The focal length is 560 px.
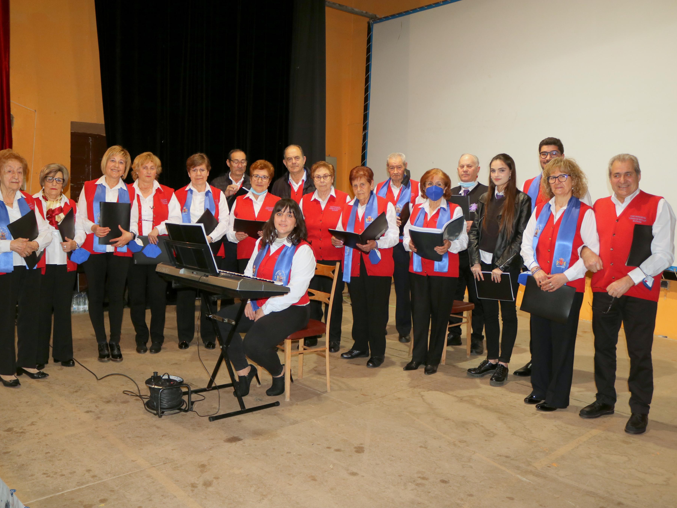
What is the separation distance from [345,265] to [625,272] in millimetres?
1941

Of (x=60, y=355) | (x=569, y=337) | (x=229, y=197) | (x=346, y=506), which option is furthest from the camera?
(x=229, y=197)

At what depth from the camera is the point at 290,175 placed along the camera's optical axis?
5087 mm

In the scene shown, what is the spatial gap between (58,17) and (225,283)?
4.67 metres

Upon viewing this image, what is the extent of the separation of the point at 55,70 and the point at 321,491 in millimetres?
5417

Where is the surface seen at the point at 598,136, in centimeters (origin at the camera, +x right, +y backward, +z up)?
(267, -579, 121)

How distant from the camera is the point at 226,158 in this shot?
7.00m

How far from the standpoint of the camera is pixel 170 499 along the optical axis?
2355 mm

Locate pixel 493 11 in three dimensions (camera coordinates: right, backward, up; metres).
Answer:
(1.81, -6.58, 2.84)

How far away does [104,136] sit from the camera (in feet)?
20.6

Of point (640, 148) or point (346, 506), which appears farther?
point (640, 148)

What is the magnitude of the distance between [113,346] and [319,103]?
461 cm

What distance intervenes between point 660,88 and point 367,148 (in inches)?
154

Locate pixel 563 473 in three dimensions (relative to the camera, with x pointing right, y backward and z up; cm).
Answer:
(108, -270, -105)

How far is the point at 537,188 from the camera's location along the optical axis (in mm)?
4227

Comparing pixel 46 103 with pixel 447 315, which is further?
pixel 46 103

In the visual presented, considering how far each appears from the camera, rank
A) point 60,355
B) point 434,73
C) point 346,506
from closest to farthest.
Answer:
point 346,506
point 60,355
point 434,73

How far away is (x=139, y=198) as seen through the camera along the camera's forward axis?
4367 millimetres

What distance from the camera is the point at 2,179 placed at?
352cm

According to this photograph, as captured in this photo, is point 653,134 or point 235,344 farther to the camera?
point 653,134

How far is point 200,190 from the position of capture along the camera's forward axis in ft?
14.9

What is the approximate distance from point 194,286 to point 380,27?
6.26 meters

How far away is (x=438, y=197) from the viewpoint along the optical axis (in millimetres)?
3876
